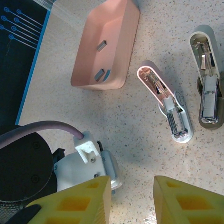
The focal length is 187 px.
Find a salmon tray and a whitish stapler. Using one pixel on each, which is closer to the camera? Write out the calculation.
Salmon tray: at (126, 43), depth ≈ 32.8 cm
Whitish stapler: at (209, 85), depth ≈ 21.1 cm
Compare the depths: 21.1 < 32.8
Answer: whitish stapler
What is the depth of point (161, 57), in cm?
29.7
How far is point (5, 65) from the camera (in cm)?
71.5
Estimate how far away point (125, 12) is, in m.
0.320
